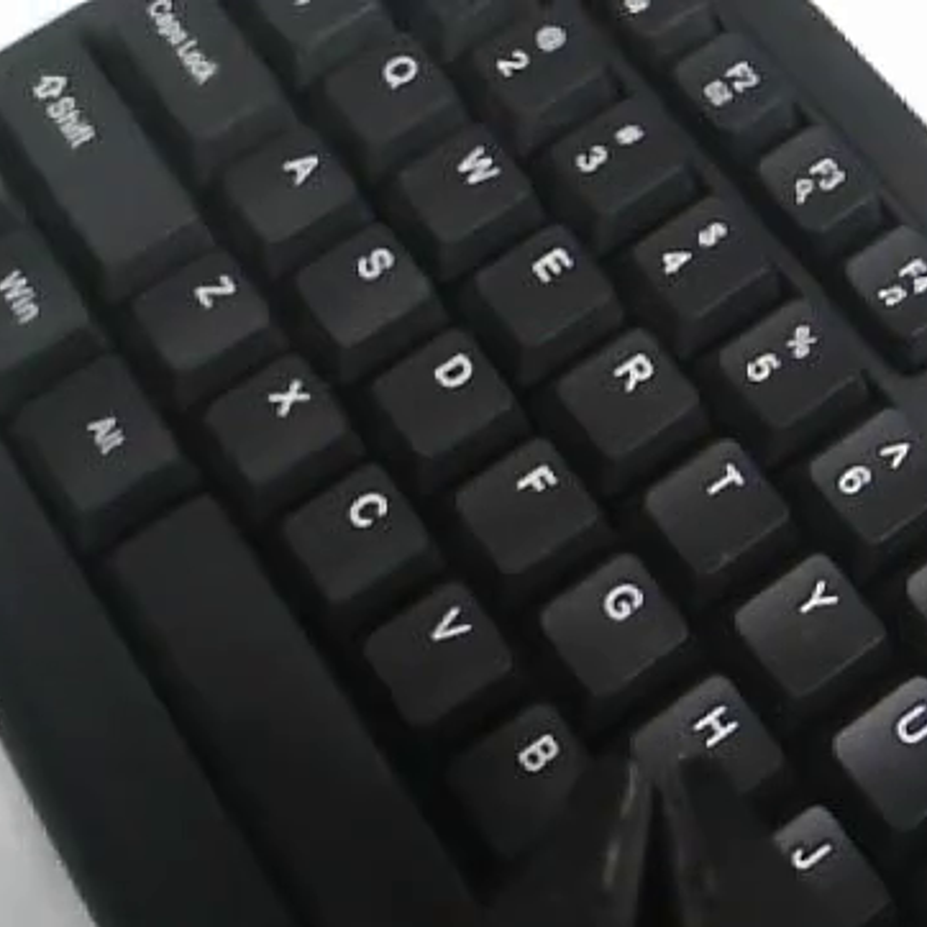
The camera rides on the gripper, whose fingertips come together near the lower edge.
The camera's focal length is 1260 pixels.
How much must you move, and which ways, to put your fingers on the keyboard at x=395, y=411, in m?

left by 0.031 m / up by 0.036 m / forward by 0.056 m

